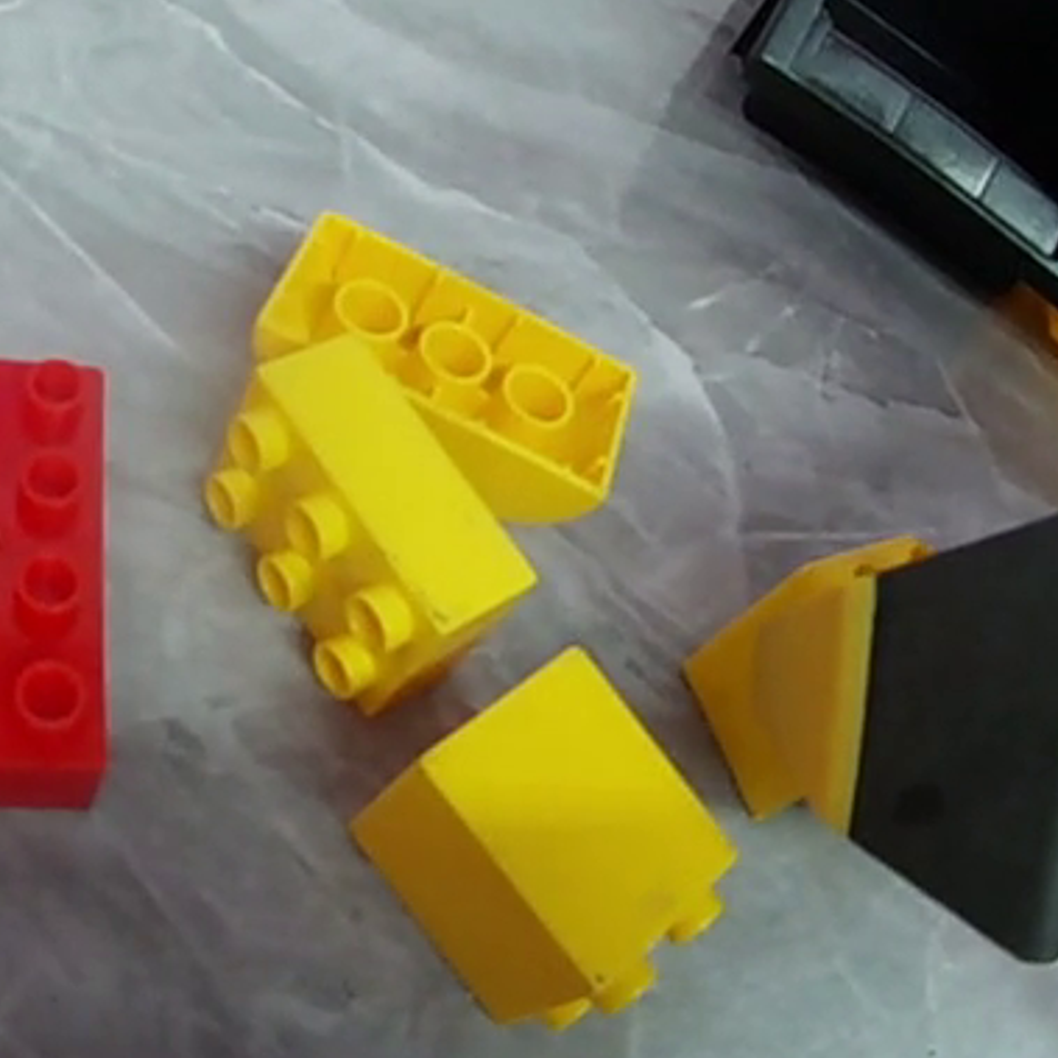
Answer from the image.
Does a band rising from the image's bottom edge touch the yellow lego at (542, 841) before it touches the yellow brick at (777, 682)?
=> Yes
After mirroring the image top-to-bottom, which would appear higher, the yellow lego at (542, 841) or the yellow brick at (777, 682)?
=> The yellow lego
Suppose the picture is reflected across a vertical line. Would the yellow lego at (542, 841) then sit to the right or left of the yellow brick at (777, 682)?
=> Right
